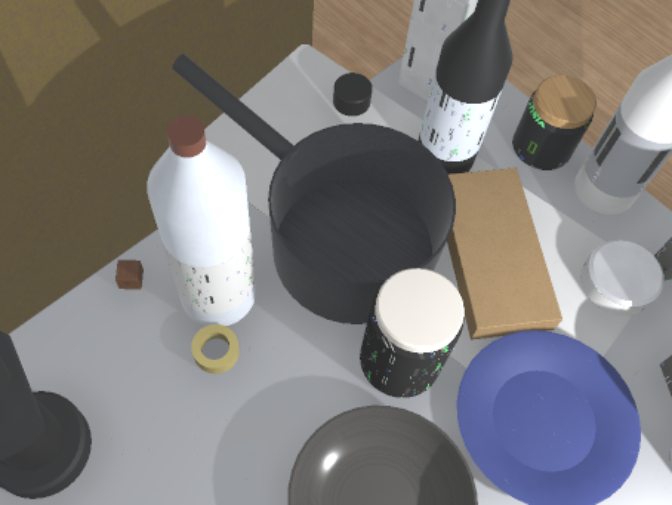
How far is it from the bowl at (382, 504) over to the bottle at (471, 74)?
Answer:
45.2cm
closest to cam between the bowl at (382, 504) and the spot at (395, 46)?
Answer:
the bowl at (382, 504)
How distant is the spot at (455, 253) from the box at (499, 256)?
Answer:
5.0cm
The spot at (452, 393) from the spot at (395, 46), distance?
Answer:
136.7cm
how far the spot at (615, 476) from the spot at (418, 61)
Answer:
53.9cm
